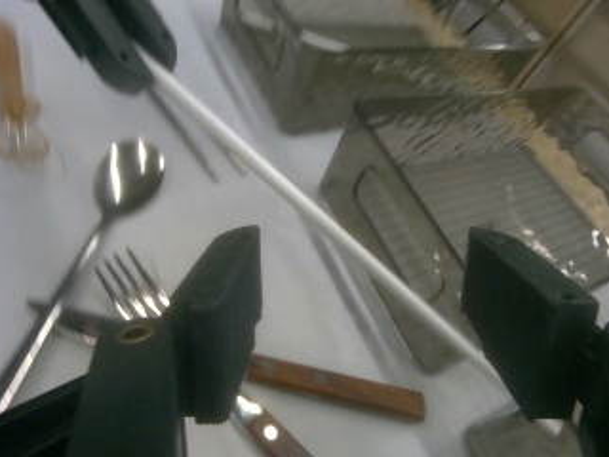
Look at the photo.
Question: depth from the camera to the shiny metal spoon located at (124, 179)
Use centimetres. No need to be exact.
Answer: Approximately 25 cm

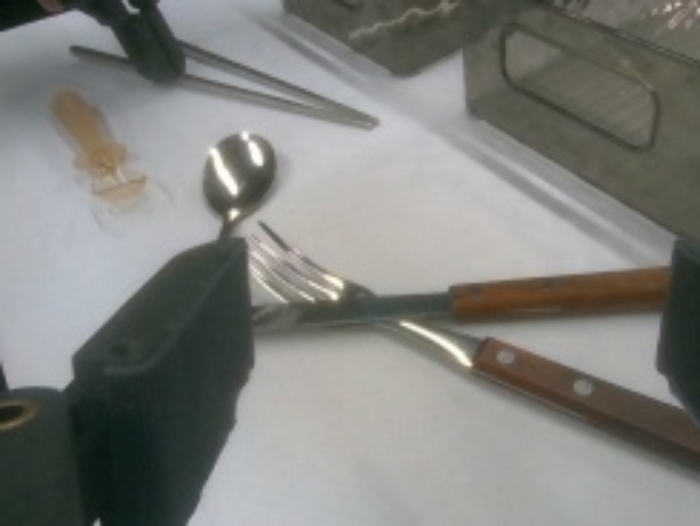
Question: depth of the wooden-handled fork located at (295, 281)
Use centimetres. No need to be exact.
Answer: Approximately 26 cm

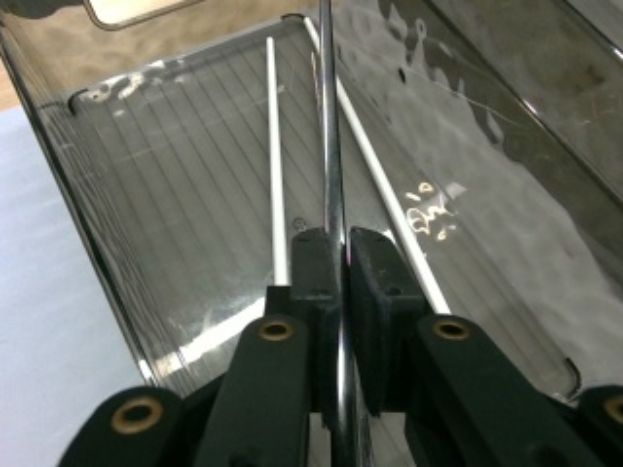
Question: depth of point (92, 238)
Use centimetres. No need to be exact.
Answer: Approximately 12 cm

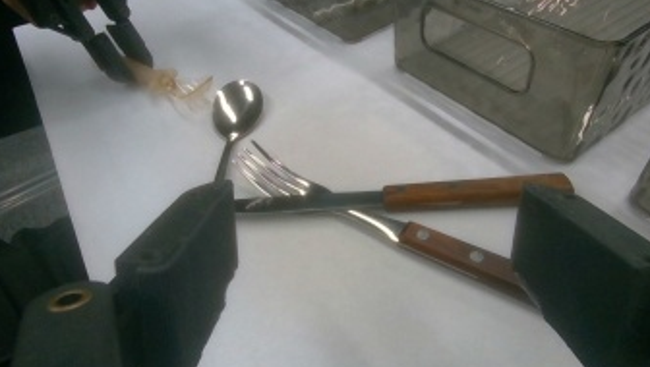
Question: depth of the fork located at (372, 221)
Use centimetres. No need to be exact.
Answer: Approximately 22 cm

